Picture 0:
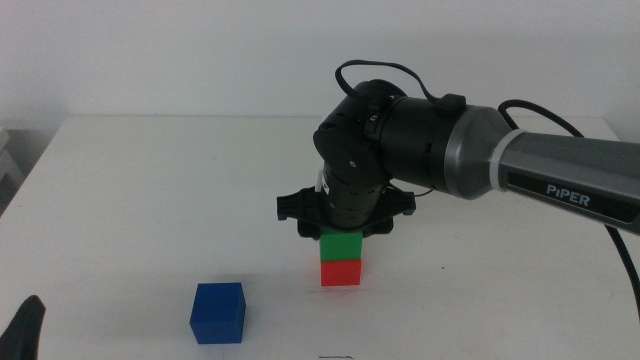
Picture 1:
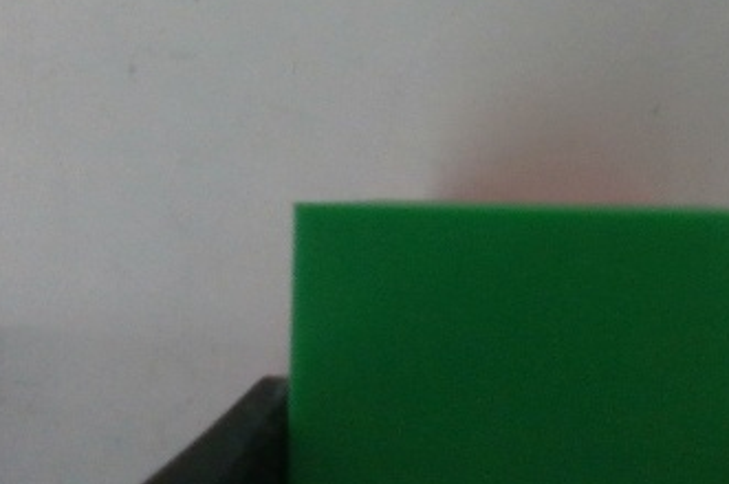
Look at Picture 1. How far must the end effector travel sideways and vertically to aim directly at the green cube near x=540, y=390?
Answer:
Right by 0 mm, then up by 14 mm.
